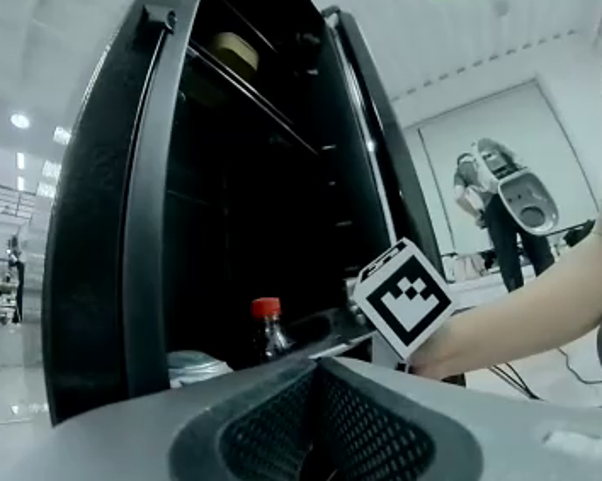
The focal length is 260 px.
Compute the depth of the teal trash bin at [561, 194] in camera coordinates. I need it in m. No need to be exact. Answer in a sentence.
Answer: I don't see a teal trash bin.
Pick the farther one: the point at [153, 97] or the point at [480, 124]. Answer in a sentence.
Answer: It would be the point at [480, 124].
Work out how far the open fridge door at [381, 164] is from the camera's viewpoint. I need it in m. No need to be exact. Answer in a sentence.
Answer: The depth is 0.4 m.
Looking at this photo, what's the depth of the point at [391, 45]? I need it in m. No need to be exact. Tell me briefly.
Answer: 2.3 m.
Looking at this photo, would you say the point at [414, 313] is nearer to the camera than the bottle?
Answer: yep
